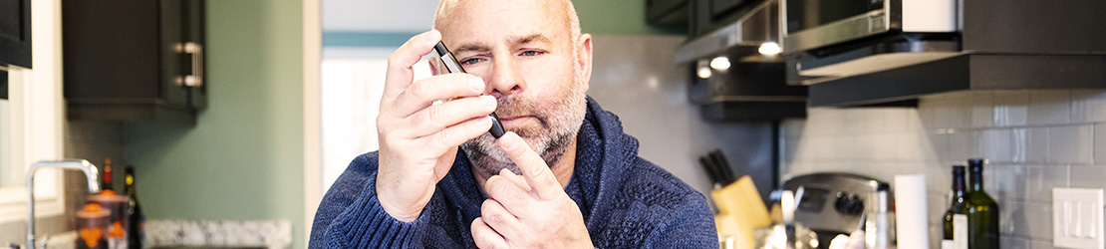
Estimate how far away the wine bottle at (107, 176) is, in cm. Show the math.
Opposite edges: (106, 157), (108, 190)
Actual size: about 9.2 cm
Size in pixels = sqrt((108 - 106)^2 + (190 - 157)^2) = 33 px
Focal length: about 900 px
Distance = focal length * actual size / size in pixels = 900 * 9.2 / 33 = 250.9 cm
